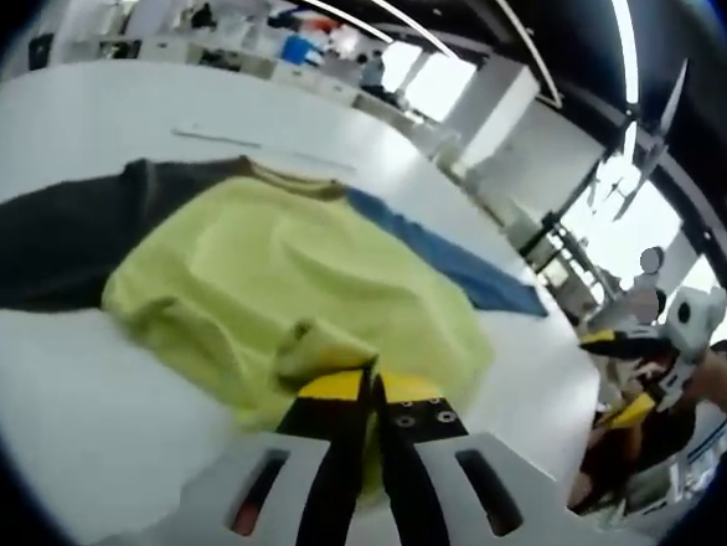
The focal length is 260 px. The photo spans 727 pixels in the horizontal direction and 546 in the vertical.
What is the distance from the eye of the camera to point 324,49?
3.781 metres

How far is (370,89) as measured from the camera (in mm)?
2201

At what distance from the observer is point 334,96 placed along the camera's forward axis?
1.921 m

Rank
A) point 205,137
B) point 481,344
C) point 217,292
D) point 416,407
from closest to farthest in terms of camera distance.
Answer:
point 416,407
point 217,292
point 481,344
point 205,137

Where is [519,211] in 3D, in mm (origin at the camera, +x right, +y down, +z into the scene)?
(1243, -478, 1801)

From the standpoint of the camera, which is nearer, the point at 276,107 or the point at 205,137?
the point at 205,137

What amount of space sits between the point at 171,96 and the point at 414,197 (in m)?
0.495

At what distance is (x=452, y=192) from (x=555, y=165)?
4.078 metres

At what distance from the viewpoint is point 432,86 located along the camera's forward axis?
13.570ft

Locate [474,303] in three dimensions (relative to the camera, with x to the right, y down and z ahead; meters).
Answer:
(0.134, 0.038, 0.298)

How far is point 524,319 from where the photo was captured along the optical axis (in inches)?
13.74

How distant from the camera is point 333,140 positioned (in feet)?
1.509

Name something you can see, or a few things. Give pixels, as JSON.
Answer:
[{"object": "dark grey sleeve", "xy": [60, 248]}]

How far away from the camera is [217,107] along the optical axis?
1.095 ft

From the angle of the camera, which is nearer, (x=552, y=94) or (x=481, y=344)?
(x=481, y=344)

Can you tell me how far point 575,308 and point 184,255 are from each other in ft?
7.949

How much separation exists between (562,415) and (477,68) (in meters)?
5.329

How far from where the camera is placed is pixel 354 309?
18.5cm
